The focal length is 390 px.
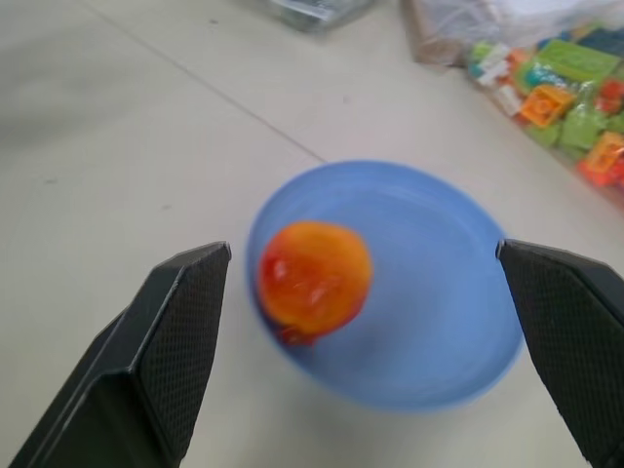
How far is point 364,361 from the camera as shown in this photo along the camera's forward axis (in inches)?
9.26

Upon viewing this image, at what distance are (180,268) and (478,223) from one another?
0.936 ft

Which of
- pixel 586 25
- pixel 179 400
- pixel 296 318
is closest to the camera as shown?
pixel 179 400

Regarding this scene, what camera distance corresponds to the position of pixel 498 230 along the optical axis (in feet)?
0.991

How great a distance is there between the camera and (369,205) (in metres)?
0.323

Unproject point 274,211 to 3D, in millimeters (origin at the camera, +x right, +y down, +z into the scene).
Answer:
(-24, -16, 281)

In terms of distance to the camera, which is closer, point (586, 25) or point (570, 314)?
point (570, 314)

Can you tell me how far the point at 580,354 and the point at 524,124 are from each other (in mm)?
434

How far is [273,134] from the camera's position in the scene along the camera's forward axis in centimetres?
37.7

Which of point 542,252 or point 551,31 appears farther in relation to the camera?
point 551,31

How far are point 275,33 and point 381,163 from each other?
276mm

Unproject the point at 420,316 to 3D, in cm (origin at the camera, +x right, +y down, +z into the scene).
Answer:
(7.8, 5.7, 26.5)

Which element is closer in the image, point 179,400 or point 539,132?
point 179,400

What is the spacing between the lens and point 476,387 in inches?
8.65

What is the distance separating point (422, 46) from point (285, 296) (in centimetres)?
40.7

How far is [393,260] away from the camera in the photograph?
0.294 metres

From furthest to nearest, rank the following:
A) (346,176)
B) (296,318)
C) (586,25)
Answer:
(586,25) → (346,176) → (296,318)

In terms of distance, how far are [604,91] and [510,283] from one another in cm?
39.9

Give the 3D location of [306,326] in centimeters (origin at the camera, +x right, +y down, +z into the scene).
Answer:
(0.0, 5.0, 20.7)

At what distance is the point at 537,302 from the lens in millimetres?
85

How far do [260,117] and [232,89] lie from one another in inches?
2.17

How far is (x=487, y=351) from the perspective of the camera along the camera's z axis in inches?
9.78

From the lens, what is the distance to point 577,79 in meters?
0.387
